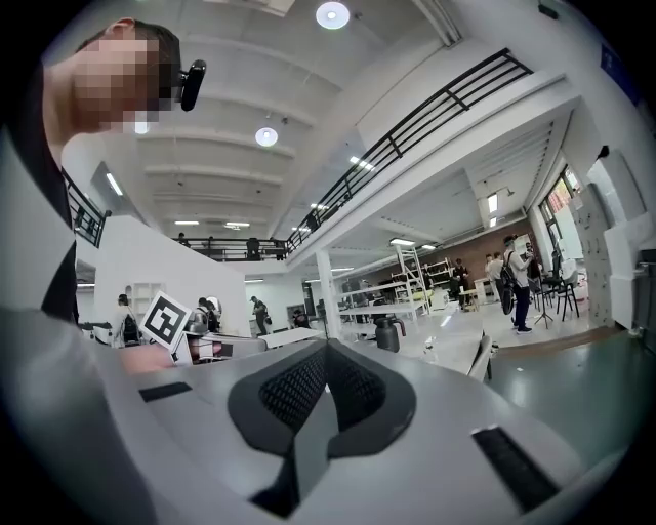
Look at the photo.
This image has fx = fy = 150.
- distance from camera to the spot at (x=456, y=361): 51 centimeters
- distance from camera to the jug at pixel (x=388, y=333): 82 centimeters
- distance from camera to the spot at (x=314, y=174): 433 centimeters
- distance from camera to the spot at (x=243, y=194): 602 centimeters
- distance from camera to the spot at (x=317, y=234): 372 centimeters
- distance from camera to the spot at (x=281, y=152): 456 centimeters
